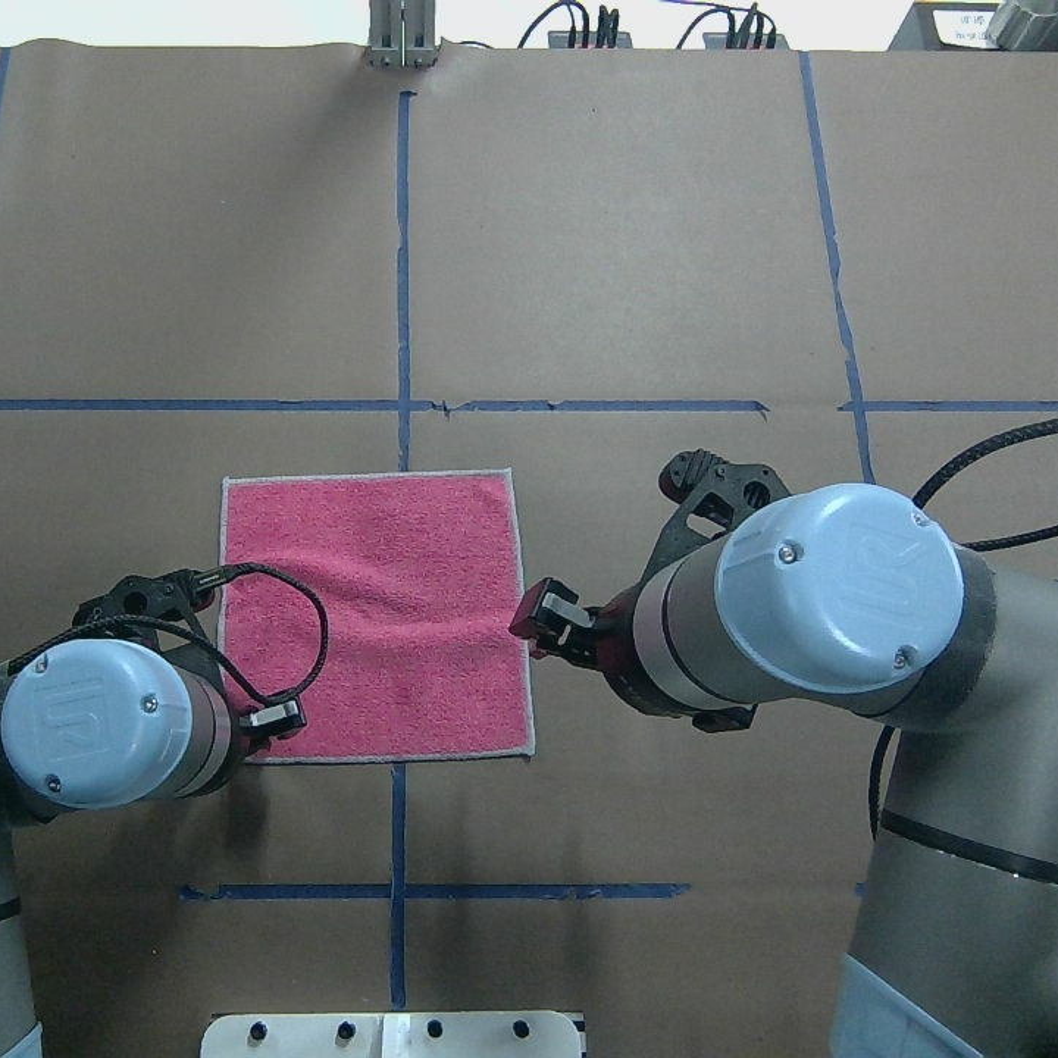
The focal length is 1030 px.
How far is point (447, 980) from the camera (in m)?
0.735
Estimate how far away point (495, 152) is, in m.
1.003
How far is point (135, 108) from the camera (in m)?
1.016
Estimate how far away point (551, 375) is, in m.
0.909
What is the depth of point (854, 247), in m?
0.964
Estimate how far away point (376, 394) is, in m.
0.900
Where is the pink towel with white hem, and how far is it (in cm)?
(379, 603), 82.9 cm
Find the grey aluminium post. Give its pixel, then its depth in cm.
(401, 33), 98.9 cm
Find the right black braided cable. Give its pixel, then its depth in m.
(995, 445), 0.917 m
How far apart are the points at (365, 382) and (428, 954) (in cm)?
46.8
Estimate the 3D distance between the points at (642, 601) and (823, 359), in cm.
52.4
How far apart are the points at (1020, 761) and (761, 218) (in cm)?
70.3
